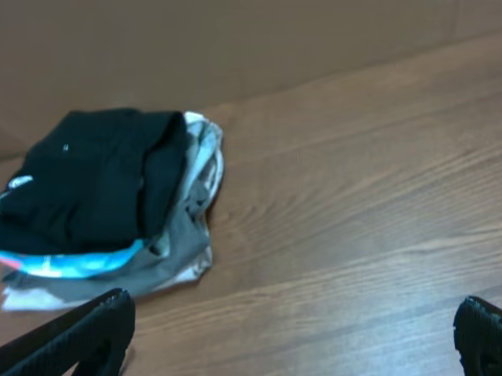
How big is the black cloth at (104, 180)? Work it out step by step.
Physical span ≈ 20.8 cm
Edge pixels: (8, 184), (180, 178)
Span in the image = √((180 - 8)² + (184 - 178)²) = 172 px
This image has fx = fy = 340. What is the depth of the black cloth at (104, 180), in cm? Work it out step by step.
Distance from the camera = focal length × physical span / span in the image = 340 × 20.8 / 172 = 41.1 cm
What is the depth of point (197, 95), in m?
0.620
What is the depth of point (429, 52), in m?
0.643
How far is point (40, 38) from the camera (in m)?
0.481
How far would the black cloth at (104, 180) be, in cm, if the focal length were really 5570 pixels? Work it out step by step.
Distance from the camera = focal length × physical span / span in the image = 5570 × 20.8 / 172 = 673.6 cm
